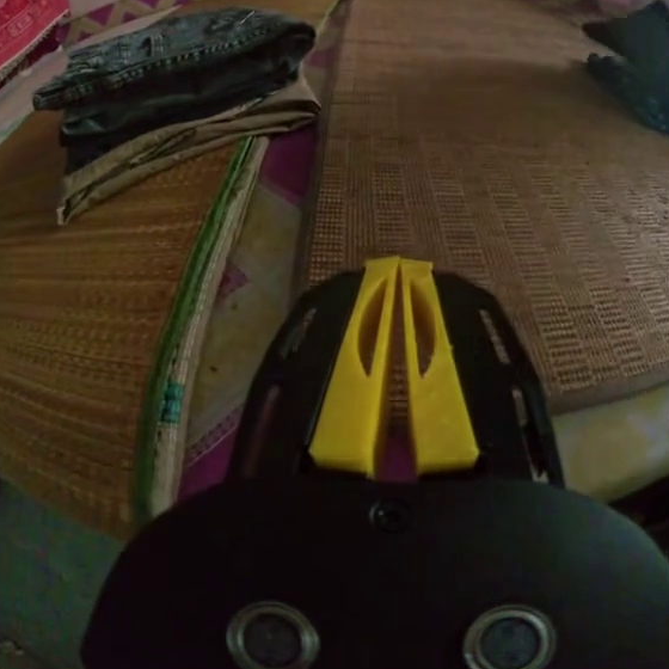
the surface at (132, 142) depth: 18 inches.
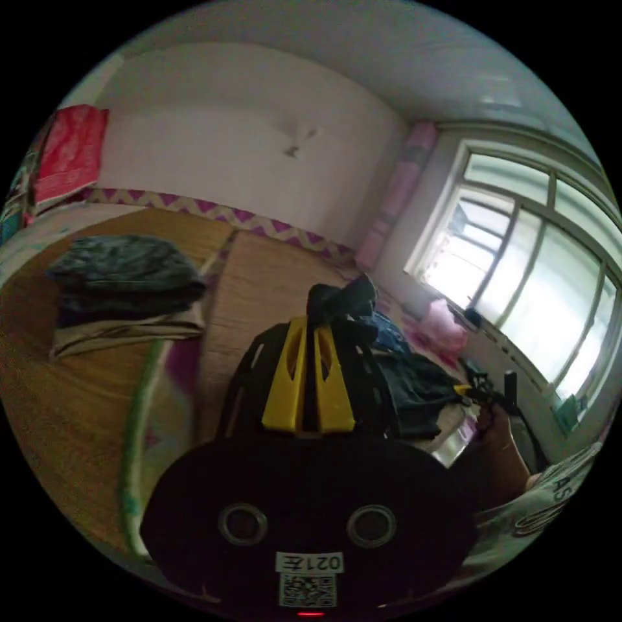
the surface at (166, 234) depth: 40 inches.
